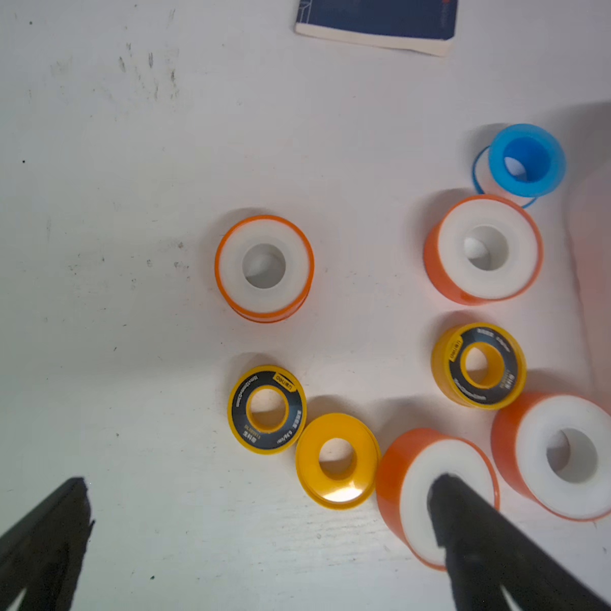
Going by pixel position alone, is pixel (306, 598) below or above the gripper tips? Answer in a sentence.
Pixel (306, 598) appears below the gripper tips in the frame.

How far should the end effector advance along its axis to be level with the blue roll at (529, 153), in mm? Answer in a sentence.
The axial distance from the jaws to the blue roll at (529, 153) is 216 mm.

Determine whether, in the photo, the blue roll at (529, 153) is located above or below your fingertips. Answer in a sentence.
The blue roll at (529, 153) appears above the fingertips in the photo.

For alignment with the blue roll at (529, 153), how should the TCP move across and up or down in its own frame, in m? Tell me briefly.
Move the gripper 0.195 m right and 0.065 m up.

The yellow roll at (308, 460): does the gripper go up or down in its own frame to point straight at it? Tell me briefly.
Move the gripper down.

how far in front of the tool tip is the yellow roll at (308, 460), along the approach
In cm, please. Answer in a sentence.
Ignoring sideways offset, the yellow roll at (308, 460) is ahead of the fingertips along the gripper's pointing direction by 9.5 cm.

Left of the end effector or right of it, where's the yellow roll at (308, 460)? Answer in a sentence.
The lateral correction needed for the yellow roll at (308, 460) is to the right.

